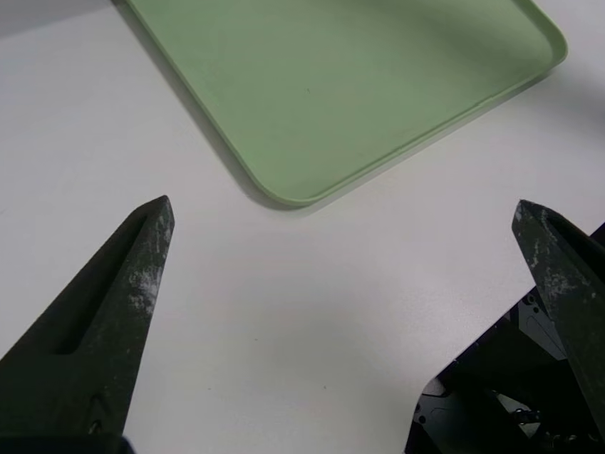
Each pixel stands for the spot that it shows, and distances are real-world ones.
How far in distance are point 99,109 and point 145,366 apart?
18.1 cm

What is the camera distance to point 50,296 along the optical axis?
0.268m

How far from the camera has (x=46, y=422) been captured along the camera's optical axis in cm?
6.4

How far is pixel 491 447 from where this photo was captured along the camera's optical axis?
16.04 inches

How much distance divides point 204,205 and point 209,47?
0.138 metres

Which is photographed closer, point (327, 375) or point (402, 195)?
point (327, 375)

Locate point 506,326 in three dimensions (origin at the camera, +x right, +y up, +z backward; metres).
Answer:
(0.185, -0.090, -0.411)

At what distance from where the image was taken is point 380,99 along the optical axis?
385 millimetres

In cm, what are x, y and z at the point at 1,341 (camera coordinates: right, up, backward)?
(-16.6, -6.3, -25.3)

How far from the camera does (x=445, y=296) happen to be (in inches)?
12.96

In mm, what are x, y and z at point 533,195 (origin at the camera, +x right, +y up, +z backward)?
(197, 27, -387)

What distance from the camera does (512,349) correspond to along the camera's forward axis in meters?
0.402

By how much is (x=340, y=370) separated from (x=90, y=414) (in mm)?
231

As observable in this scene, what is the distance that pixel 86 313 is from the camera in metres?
0.084

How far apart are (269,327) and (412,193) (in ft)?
0.508

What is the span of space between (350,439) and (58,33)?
1.143 ft

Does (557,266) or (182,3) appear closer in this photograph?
(557,266)

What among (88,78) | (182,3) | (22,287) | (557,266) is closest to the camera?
(557,266)

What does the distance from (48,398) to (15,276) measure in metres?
0.239

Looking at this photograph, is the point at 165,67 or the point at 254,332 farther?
the point at 165,67

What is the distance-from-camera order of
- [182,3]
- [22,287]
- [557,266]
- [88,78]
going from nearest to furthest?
1. [557,266]
2. [22,287]
3. [88,78]
4. [182,3]

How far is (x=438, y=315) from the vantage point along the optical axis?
12.67 inches

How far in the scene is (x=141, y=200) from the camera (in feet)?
0.998
